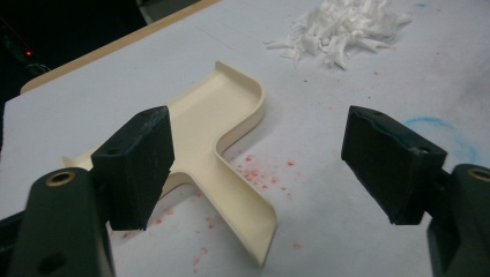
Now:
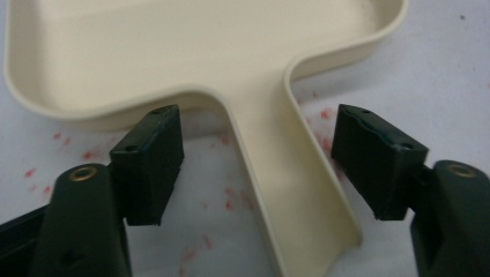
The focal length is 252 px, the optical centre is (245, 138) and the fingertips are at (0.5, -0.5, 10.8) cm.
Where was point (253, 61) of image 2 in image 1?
[201, 148]
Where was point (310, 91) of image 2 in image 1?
[237, 151]
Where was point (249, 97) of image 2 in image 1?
[203, 167]
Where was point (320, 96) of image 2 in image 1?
[243, 151]
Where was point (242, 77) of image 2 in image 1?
[197, 159]
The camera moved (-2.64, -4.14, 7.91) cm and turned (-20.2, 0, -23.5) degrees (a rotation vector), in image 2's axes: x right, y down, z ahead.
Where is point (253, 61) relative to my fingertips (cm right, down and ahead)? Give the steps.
Same point in image 1: (201, 148)
Lens distortion: small
Corrected for the turn = (201, 148) rotated by (20.2, 0, 23.5) degrees = (217, 39)
Disparity in x = 217 − 253 = -36 px
Pixels from centre = 217 − 245 = -28 px
Depth = (focal length × move right − pixels from centre × move ahead) / disparity = (252 × (-2.64) − (-28) × 7.91) / (-36) = (-665.28 − (-221.48)) / (-36) = -443.8 / (-36) = 12.3 cm
Right of the camera = (x − centre x) × depth / focal length = (253 − 245) × 12.3 / 252 = 0.4 cm
Down from the camera = (y − centre y) × depth / focal length = (61 − 138) × 12.3 / 252 = -3.8 cm
From the fingertips = (right, down, depth) − fingertips = (0.4, -3.8, 12.3) − (0.5, -0.5, 10.8) = (-0.1, -3.3, 1.5) cm
Between the fingers? no
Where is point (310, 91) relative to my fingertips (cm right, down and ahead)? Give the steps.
Same point in image 1: (237, 151)
Lens distortion: small
Corrected for the turn = (237, 151) rotated by (20.2, 0, 23.5) degrees = (251, 58)
Disparity in x = 251 − 310 = -59 px
Pixels from centre = 251 − 245 = 6 px
Depth = (focal length × move right − pixels from centre × move ahead) / disparity = (252 × (-2.64) − 6 × 7.91) / (-59) = (-665.28 − 47.46) / (-59) = -712.74 / (-59) = 12.1 cm
Right of the camera = (x − centre x) × depth / focal length = (310 − 245) × 12.1 / 252 = 3.1 cm
Down from the camera = (y − centre y) × depth / focal length = (91 − 138) × 12.1 / 252 = -2.3 cm
From the fingertips = (right, down, depth) − fingertips = (3.1, -2.3, 12.1) − (0.5, -0.5, 10.8) = (2.6, -1.8, 1.3) cm
Between the fingers? no
